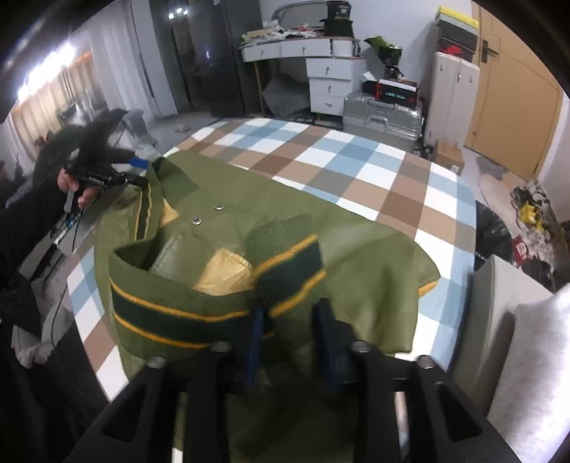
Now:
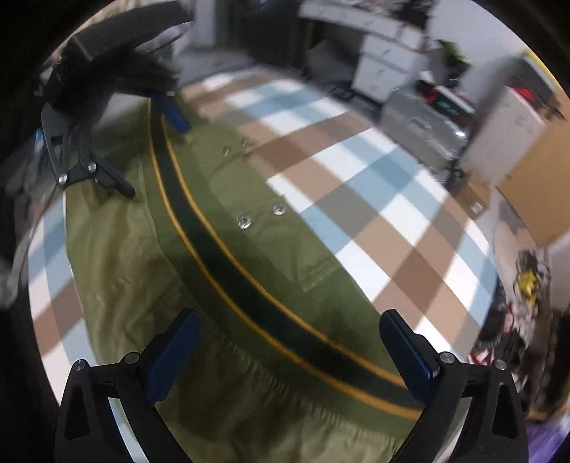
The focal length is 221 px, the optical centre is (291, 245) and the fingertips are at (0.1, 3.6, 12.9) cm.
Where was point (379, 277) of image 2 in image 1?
[371, 213]
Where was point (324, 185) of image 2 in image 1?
[309, 173]
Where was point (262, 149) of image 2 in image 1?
[257, 165]
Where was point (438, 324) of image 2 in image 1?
[432, 232]
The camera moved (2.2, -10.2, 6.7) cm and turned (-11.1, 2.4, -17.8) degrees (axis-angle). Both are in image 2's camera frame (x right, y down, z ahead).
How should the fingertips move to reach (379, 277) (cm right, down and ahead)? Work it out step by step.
Same point in image 1: (371, 213)
Lens distortion: small
Corrected for the turn = (371, 213) rotated by (11.1, -2.4, 17.8) degrees = (376, 195)
Parallax in y = 195 - 277 = -82 px
Pixels from centre = 195 - 245 = -50 px
Depth = (focal length · move down - pixels from centre · move ahead) / parallax = (221 · (-10.2) - (-50) · 6.7) / (-82) = (-2254.2 - (-335)) / (-82) = -1919.2 / (-82) = 23.4 cm
Right of the camera ≈ 10.1 cm
Down from the camera ≈ 3.7 cm
Offset = (right, down, depth) - fingertips = (10.1, 3.7, 23.4) - (0.1, 3.6, 12.9) = (10.0, 0.1, 10.5) cm
If I closed now, would that point be between the fingertips? no
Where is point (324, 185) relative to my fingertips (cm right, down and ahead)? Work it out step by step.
Same point in image 1: (309, 173)
Lens distortion: small
Corrected for the turn = (309, 173) rotated by (11.1, -2.4, 17.8) degrees = (331, 132)
Parallax in y = 132 - 185 = -53 px
Pixels from centre = 132 - 245 = -113 px
Depth = (focal length · move down - pixels from centre · move ahead) / parallax = (221 · (-10.2) - (-113) · 6.7) / (-53) = (-2254.2 - (-757.1)) / (-53) = -1497.1 / (-53) = 28.2 cm
Right of the camera ≈ 4.4 cm
Down from the camera ≈ -7.9 cm
Offset = (right, down, depth) - fingertips = (4.4, -7.9, 28.2) - (0.1, 3.6, 12.9) = (4.3, -11.5, 15.3) cm
If I closed now, would that point be between the fingertips? no
